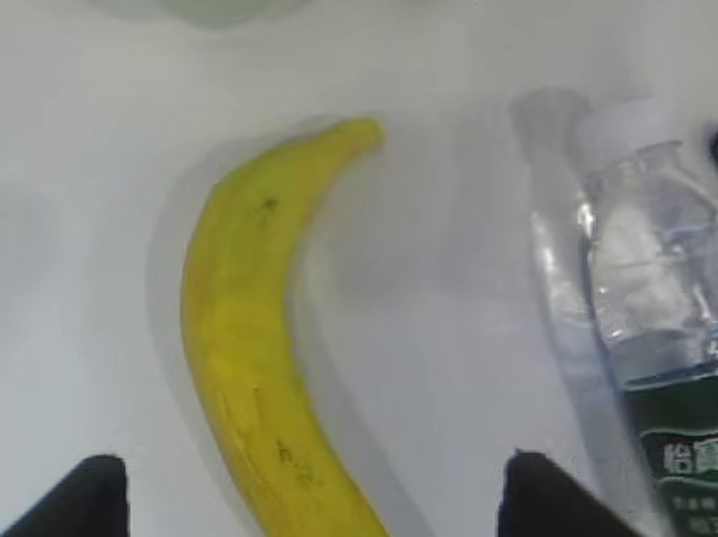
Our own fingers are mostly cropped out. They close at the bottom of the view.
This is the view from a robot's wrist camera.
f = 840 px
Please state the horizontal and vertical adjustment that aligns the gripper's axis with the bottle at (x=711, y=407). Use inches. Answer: Move the gripper 5.0 inches right and 2.2 inches down.
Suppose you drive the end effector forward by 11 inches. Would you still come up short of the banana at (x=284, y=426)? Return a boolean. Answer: false
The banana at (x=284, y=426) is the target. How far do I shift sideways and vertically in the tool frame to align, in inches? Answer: The sideways and vertical offset from the gripper's axis to the banana at (x=284, y=426) is 0.3 inches left and 2.3 inches down.
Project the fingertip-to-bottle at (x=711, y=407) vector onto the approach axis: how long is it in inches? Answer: 5.3 inches or so.
